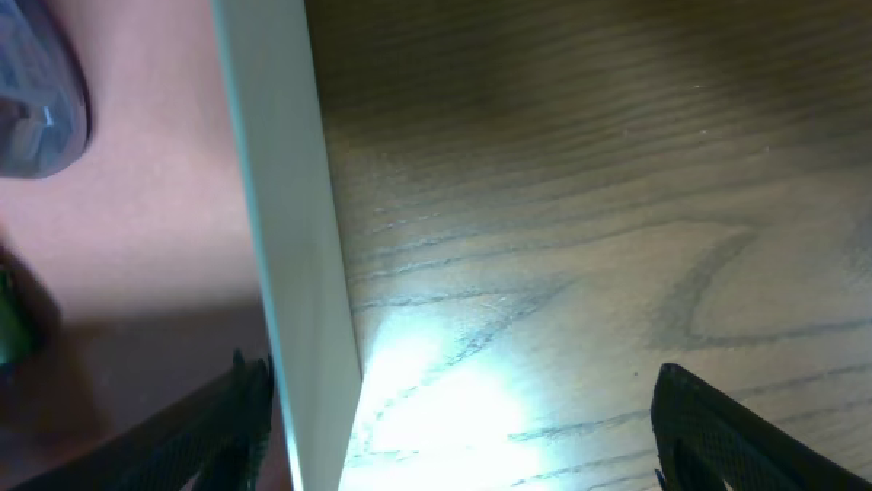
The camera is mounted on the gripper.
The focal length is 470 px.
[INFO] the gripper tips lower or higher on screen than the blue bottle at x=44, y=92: Lower.
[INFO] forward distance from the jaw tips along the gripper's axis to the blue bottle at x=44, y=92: 3 inches.
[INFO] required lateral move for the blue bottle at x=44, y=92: Left.
